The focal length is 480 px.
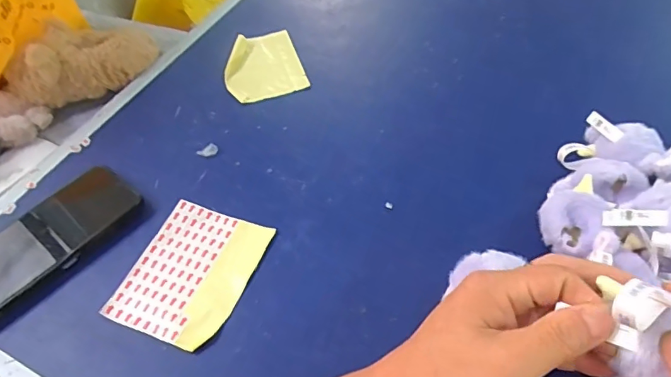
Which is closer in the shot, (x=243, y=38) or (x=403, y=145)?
(x=403, y=145)

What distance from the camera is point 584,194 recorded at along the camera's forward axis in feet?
1.233

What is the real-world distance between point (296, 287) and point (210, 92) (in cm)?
26.6

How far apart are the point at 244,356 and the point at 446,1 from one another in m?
0.506

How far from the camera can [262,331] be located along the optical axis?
0.366 meters

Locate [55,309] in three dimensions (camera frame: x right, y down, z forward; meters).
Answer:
(-0.230, 0.099, 0.396)

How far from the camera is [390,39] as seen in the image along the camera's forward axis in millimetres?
599

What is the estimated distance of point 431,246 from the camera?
40.3cm

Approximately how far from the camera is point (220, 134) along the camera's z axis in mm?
518

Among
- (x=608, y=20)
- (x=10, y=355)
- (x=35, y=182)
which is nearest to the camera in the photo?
(x=10, y=355)

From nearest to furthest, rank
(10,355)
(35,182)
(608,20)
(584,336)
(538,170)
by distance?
(584,336) → (10,355) → (538,170) → (35,182) → (608,20)

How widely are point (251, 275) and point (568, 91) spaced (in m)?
0.385

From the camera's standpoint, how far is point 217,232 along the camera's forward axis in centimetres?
43.5

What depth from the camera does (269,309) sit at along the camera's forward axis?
37.9cm

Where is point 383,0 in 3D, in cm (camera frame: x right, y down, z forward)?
(6.5, -25.3, 65.0)

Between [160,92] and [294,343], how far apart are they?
34.6cm

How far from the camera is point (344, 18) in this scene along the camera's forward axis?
63.7 centimetres

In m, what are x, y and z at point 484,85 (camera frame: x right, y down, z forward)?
(0.164, -0.114, 0.531)

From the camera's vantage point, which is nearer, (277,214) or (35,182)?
(277,214)

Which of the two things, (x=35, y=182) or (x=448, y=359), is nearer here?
(x=448, y=359)

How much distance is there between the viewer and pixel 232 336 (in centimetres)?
36.7

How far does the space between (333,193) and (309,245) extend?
0.201 feet

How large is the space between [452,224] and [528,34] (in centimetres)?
30.1
